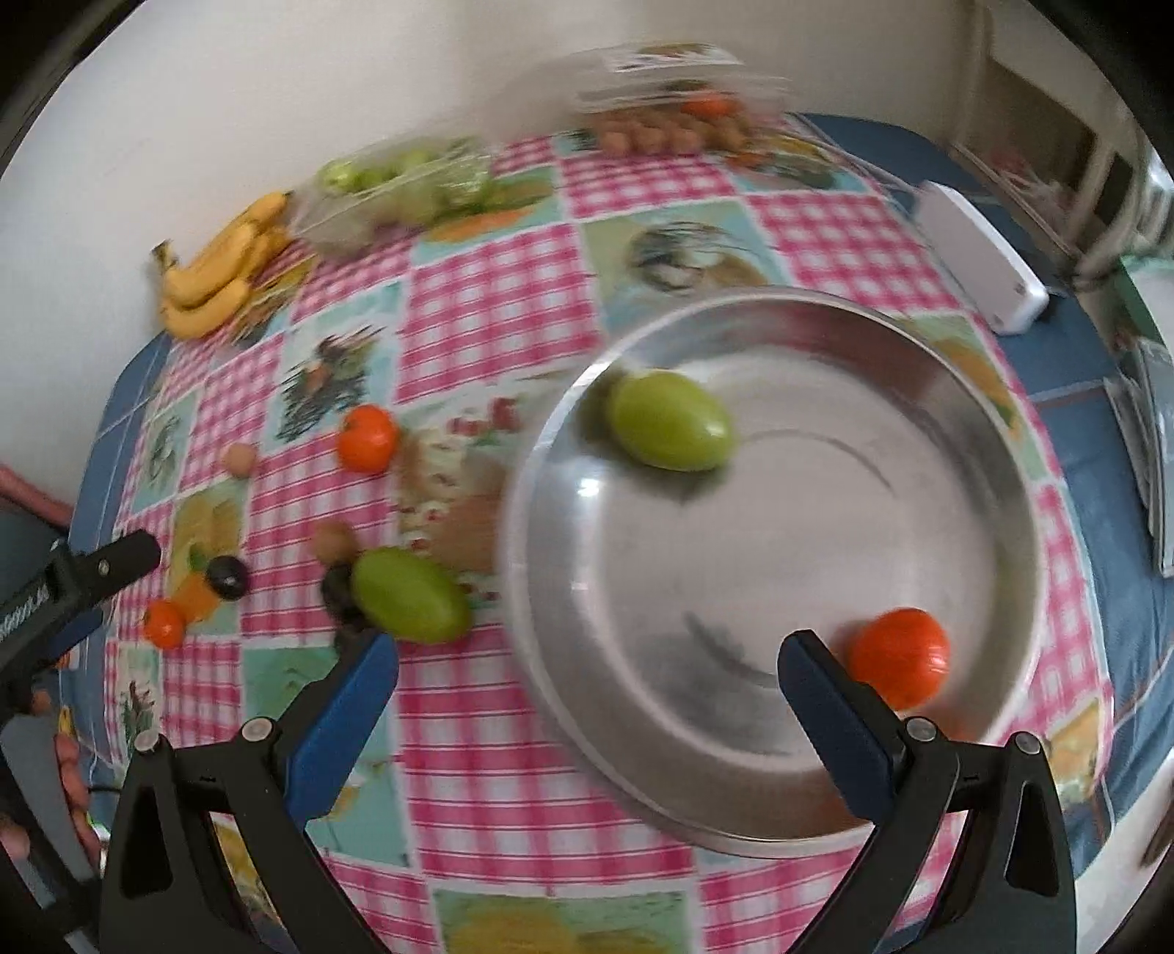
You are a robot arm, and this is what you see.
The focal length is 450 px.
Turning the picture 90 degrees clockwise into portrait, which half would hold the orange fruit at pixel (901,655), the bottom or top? bottom
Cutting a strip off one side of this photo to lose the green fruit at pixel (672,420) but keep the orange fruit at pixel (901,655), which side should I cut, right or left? left
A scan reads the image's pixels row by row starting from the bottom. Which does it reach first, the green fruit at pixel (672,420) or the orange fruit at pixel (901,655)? the orange fruit
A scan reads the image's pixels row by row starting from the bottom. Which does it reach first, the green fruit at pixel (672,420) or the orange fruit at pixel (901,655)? the orange fruit
